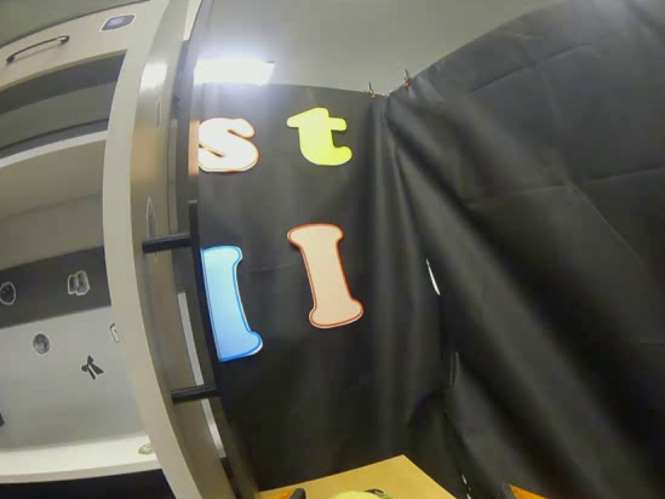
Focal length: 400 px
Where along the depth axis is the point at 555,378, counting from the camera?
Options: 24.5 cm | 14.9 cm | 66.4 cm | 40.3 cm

66.4 cm

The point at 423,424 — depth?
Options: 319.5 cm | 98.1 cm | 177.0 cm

98.1 cm

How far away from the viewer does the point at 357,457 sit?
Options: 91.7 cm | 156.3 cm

91.7 cm

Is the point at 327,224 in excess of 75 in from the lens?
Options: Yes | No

No

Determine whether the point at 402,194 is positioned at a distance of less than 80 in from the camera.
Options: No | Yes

Yes

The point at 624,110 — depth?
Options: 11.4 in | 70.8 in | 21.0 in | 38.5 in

21.0 in

